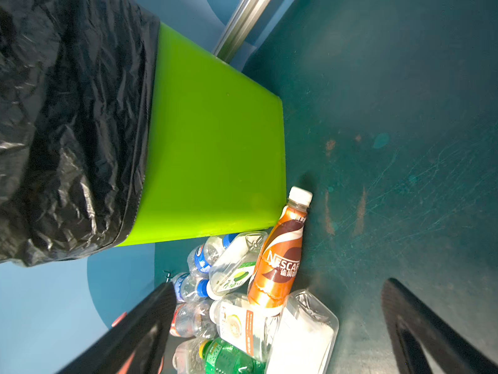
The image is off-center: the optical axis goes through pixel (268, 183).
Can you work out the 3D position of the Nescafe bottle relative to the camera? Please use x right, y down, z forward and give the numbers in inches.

(0.4, 4.2, 11.0)

